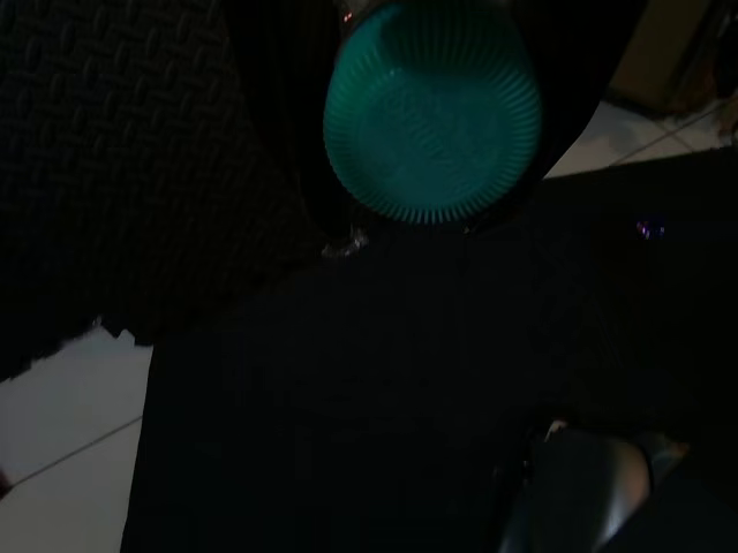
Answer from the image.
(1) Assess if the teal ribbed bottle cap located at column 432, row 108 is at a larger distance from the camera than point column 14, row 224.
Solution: No.
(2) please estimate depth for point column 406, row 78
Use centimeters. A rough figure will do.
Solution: 6 centimeters.
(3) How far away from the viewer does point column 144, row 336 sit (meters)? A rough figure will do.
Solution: 0.69 meters.
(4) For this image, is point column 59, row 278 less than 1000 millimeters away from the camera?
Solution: Yes.
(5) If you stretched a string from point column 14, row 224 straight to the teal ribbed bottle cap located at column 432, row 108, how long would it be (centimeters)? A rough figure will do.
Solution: 65 centimeters.
